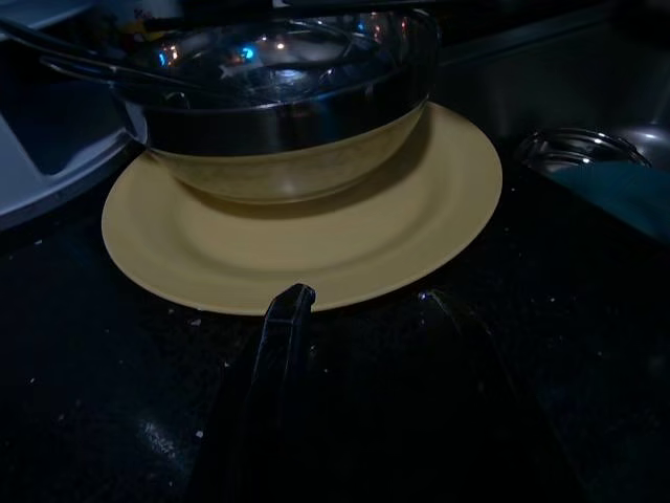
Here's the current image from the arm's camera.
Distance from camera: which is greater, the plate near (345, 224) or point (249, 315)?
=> plate near (345, 224)
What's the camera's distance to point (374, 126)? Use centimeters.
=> 18.4
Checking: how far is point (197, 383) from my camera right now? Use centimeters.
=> 16.1
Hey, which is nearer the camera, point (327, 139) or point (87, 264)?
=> point (327, 139)
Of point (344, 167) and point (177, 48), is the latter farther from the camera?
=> yep
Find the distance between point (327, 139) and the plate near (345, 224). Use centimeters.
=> 5.2
